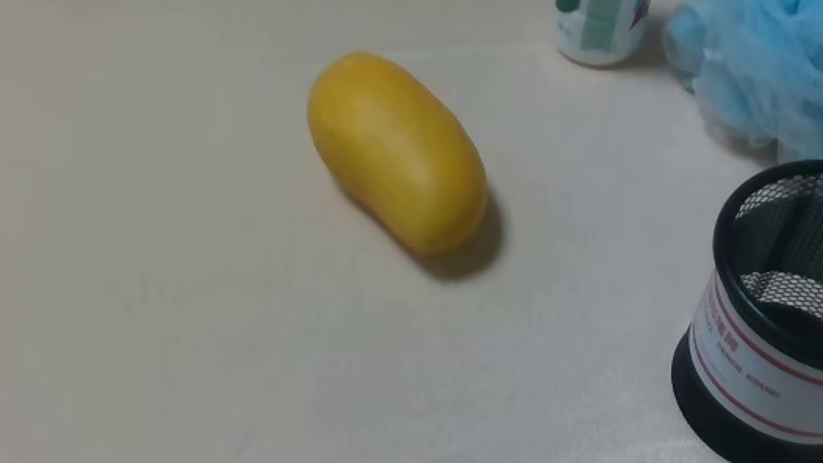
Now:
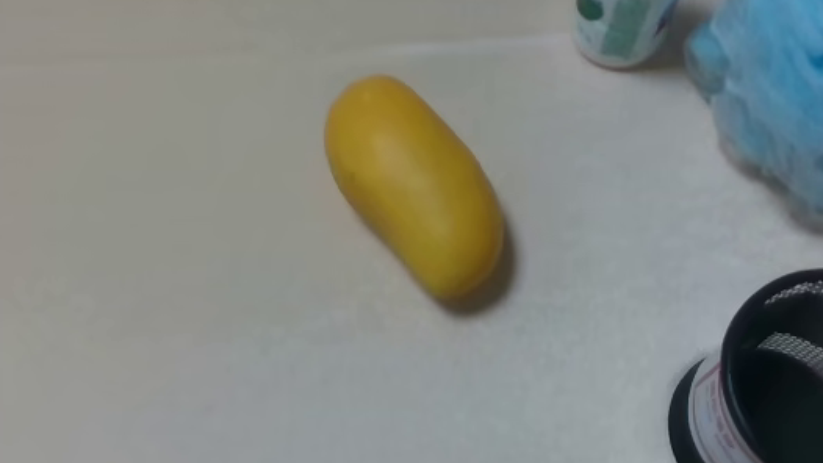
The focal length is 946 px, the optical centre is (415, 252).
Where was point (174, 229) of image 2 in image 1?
[153, 207]
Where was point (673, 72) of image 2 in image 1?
[654, 69]
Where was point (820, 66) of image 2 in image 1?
[794, 11]
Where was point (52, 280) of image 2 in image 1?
[25, 254]
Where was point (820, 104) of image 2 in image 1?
[797, 44]
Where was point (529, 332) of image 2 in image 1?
[518, 294]
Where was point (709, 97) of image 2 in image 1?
[691, 85]
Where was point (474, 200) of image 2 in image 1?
[455, 147]
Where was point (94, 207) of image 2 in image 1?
[75, 189]
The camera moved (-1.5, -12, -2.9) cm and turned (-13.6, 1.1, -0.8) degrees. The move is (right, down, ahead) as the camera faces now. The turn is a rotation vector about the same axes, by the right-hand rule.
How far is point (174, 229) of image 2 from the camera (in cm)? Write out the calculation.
In image 1: (153, 207)
Lens distortion: small
Corrected for the turn = (153, 207) rotated by (13.6, -1.1, 0.8) degrees = (124, -30)
Disparity in y = -30 - 229 = -259 px
Pixels from centre = -30 - 252 = -282 px
Depth = (focal length * move down - pixels from centre * move ahead) / disparity = (946 * (-12) - (-282) * (-2.9)) / (-259) = (-11352 - 817.8) / (-259) = -12169.8 / (-259) = 47.0 cm
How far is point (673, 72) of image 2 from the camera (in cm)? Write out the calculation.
In image 1: (654, 69)
Lens distortion: small
Corrected for the turn = (654, 69) rotated by (13.6, -1.1, 0.8) degrees = (657, -175)
Disparity in y = -175 - 72 = -247 px
Pixels from centre = -175 - 252 = -427 px
Depth = (focal length * move down - pixels from centre * move ahead) / disparity = (946 * (-12) - (-427) * (-2.9)) / (-247) = (-11352 - 1238.3) / (-247) = -12590.3 / (-247) = 51.0 cm
